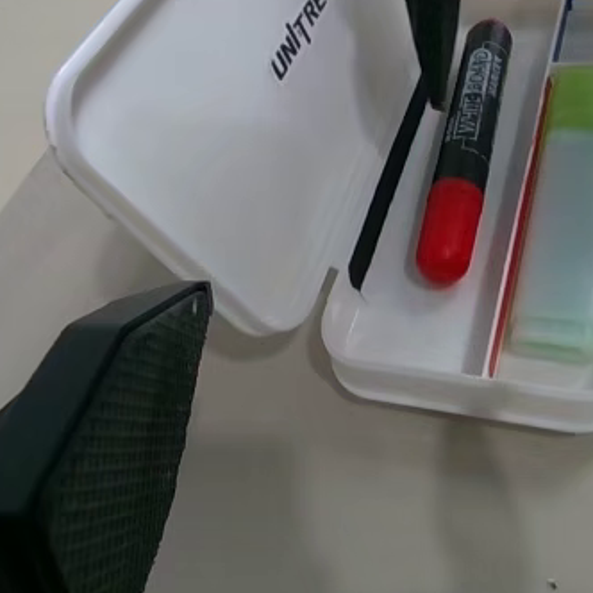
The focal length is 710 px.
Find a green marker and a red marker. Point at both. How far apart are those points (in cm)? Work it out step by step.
Green marker: pixel (568, 254), depth ≈ 21.1 cm
Red marker: pixel (449, 227), depth ≈ 21.2 cm
Offset in the image plane ≈ 3.7 cm
Depth offset = 21.2 - 21.1 = 0.1 cm
Straight-line distance = √(offset in the image plane² + depth offset²) = √(3.7² + 0.1²) = 3.7 cm
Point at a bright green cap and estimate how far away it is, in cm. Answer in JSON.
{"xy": [588, 93], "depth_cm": 24.5}
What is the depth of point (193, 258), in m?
0.152
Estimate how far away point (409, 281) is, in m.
0.218
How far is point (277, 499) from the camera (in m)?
0.179
